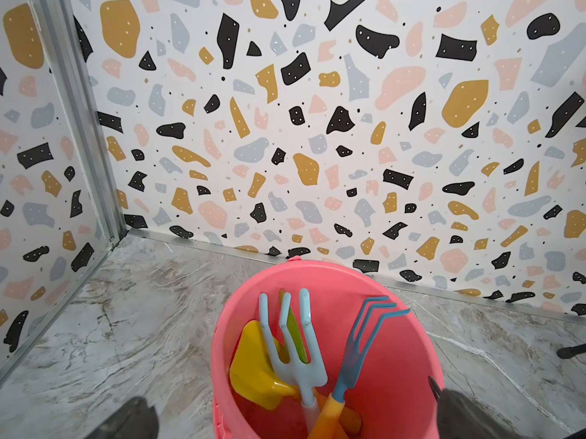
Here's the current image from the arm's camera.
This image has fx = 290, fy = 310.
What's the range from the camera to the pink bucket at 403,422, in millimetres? About 260 millimetres.
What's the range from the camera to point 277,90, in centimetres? About 45.5 centimetres.
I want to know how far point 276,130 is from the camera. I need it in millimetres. About 486 millimetres.
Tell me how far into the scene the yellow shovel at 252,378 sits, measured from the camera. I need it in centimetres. About 29.6 centimetres.
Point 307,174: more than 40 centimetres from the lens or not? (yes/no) Yes.
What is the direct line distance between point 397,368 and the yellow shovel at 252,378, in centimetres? About 15.5 centimetres.
